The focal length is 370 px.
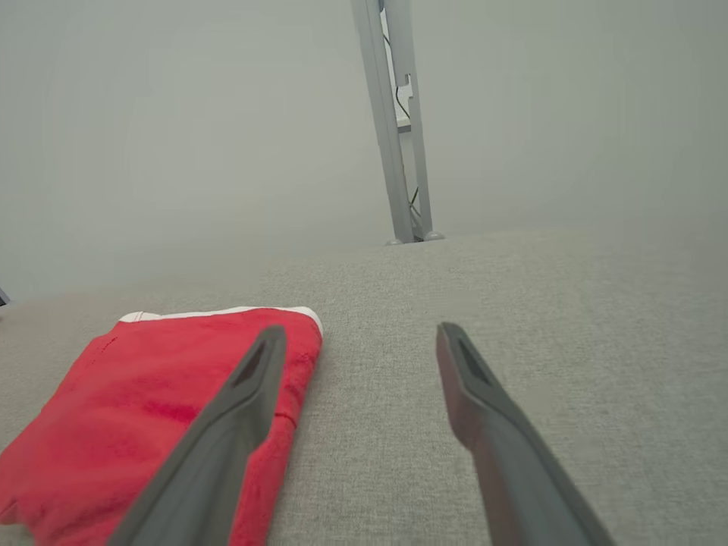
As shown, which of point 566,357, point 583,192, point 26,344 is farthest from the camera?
point 583,192

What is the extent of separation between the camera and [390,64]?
56.1 cm

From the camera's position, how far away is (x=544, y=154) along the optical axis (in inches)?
23.16

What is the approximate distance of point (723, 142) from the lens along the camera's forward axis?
1.747 ft

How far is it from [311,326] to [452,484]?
0.119m

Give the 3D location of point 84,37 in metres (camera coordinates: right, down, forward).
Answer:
(-0.439, -0.371, 0.558)

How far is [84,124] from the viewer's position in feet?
2.062

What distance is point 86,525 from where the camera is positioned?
13.8cm

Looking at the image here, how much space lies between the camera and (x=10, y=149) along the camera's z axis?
0.660m

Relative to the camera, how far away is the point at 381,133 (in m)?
0.605

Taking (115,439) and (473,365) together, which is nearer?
(473,365)

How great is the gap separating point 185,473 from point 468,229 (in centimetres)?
66.3

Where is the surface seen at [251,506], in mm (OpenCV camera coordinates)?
(-46, 96, 152)

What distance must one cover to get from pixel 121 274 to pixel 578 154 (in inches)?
35.52

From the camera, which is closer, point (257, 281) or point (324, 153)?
point (257, 281)

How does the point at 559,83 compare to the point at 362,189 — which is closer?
the point at 559,83

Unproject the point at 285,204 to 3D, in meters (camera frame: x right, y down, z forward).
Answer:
(-0.143, -0.124, 0.679)

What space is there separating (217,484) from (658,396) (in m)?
0.205

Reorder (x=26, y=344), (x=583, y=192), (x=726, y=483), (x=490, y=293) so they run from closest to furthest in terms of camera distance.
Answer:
(x=726, y=483) → (x=490, y=293) → (x=26, y=344) → (x=583, y=192)

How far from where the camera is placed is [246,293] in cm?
36.2

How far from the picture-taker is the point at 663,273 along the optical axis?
0.877ft

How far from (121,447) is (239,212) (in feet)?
1.894

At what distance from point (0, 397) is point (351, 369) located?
0.299 metres
